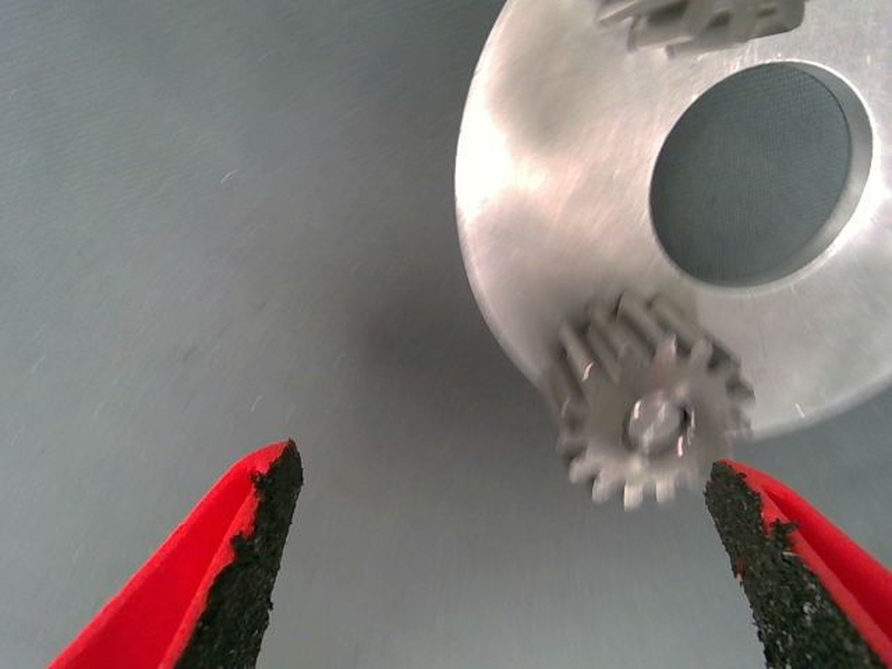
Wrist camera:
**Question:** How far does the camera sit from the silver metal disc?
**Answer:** 111 mm

